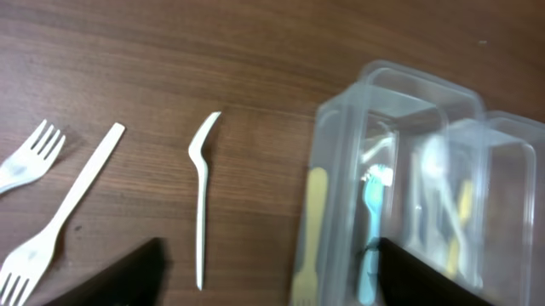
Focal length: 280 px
If this picture were rotated 180 degrees, would the white plastic utensil at (x=196, y=145) end up to the right or left of the pale fork at (x=27, y=165)?
Left.
Switching this landscape shot to portrait by rotating it 90 degrees to the left, is the white plastic utensil at (x=196, y=145) above or below the white utensil handle at (x=99, y=157)?
Above.
Is the right half of the image free of the pale fork at (x=27, y=165)?
Yes.
